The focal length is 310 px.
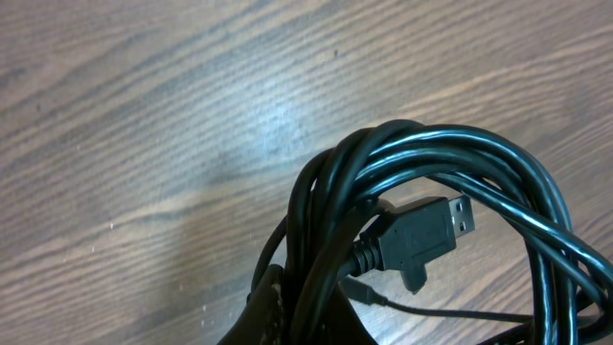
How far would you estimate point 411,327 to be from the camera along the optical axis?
0.838ft

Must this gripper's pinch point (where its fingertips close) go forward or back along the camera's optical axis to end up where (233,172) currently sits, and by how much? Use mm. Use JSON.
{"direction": "forward", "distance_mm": 138}

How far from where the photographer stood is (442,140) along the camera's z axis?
3.43 inches

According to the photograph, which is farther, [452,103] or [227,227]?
[452,103]

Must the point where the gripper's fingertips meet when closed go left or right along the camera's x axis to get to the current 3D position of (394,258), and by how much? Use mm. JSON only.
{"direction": "right", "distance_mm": 30}

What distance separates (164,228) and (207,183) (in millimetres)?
44

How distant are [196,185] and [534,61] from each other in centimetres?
31.8

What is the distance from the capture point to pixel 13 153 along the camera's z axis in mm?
207

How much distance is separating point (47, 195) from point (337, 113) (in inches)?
8.43

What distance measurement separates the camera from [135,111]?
222 mm

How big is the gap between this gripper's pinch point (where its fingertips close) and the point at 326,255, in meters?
0.025

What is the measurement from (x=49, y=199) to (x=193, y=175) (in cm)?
9.6

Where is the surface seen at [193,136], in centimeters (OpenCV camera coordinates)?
(-8.3, -2.7, 22.8)

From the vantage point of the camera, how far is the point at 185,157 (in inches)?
8.93

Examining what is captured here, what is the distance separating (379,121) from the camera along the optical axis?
0.255 meters

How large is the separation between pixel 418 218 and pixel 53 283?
0.242 m

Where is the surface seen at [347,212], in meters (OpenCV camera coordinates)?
(0.011, 0.011, 0.087)

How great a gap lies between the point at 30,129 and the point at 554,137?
425 mm

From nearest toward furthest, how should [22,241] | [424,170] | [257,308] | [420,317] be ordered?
[257,308] < [424,170] < [22,241] < [420,317]

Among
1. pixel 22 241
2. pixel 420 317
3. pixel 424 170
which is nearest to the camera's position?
pixel 424 170

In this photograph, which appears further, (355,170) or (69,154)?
(69,154)

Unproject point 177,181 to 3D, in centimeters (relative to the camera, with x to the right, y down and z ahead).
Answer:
(-9.4, 0.6, 22.5)

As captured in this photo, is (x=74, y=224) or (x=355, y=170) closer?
(x=355, y=170)

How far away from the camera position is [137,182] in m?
0.220

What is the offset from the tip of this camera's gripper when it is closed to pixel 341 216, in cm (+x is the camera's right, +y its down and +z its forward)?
(1.0, -2.2, -1.1)

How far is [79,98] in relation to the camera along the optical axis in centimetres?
21.5

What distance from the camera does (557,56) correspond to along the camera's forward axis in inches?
11.42
